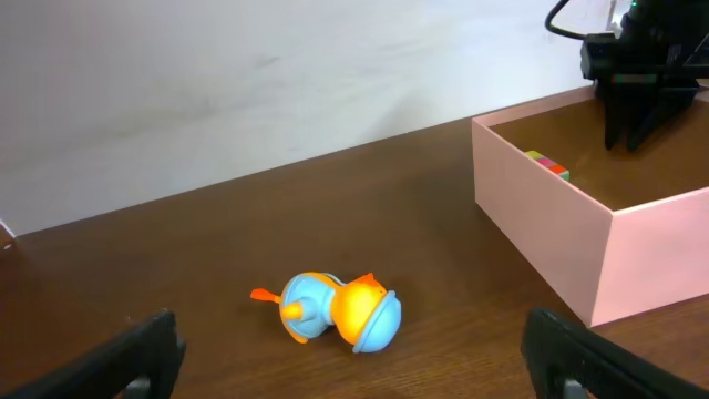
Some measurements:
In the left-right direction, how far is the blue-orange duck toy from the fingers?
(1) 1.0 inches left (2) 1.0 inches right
(1) 1.0 inches left
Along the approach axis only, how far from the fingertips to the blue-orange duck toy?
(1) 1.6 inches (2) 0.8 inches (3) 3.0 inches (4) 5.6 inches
(4) 5.6 inches
